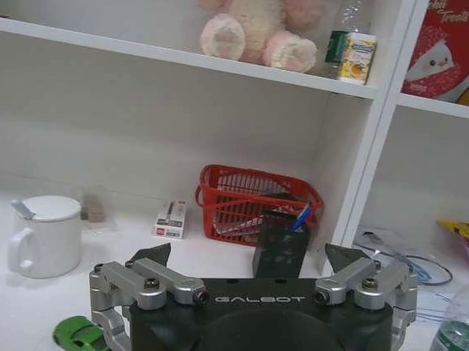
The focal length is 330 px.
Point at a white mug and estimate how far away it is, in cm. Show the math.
Position in the image: (45, 247)
Opposite edges: (44, 196), (44, 277)
Apparent span = 277 - 196 = 81 px
Physical span ≈ 12.0 cm
Distance = focal length × physical span / apparent span = 330 × 12.0 / 81 = 48.9 cm
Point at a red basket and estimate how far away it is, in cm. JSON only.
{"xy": [237, 194], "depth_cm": 61.3}
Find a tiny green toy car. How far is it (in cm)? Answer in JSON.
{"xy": [76, 334], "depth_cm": 36.4}
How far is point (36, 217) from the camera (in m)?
0.445
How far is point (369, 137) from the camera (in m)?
0.530
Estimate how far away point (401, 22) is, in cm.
48.0
